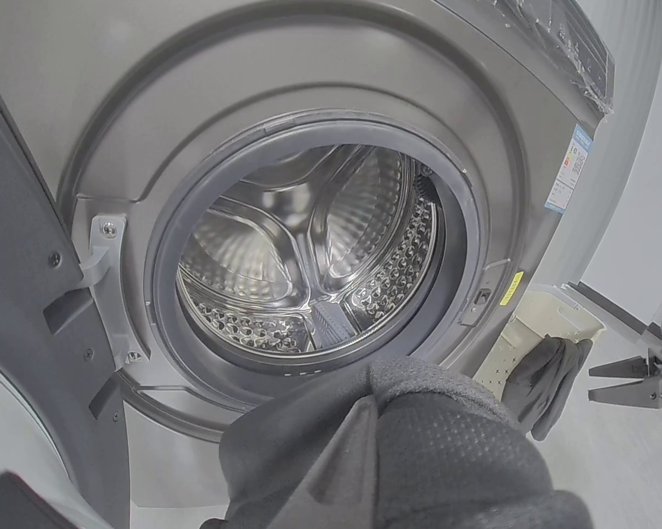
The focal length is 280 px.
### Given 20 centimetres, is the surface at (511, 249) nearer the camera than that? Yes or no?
No.

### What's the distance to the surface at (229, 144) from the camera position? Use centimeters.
16.2 centimetres.

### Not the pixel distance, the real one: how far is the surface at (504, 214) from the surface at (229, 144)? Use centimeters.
27.5 centimetres.

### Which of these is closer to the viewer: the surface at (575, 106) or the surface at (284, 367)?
The surface at (575, 106).

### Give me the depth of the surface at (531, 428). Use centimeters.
48.2 centimetres.

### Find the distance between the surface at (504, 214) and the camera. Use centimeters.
26.6 centimetres.

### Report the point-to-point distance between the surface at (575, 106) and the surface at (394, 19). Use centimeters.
24.1 centimetres.

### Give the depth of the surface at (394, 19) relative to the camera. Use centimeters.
13.9 centimetres.

